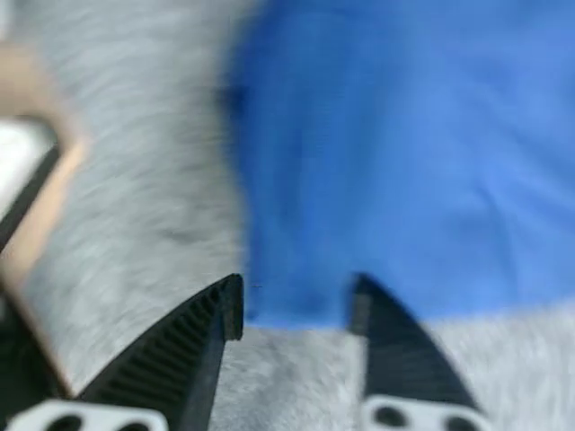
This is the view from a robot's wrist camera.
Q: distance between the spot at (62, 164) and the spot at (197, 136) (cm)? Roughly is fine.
5 cm
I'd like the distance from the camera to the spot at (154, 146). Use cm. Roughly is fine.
16 cm
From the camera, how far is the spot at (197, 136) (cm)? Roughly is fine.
16 cm
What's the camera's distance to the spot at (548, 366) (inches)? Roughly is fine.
7 in
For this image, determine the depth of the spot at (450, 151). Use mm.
167 mm
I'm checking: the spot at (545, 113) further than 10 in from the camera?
No
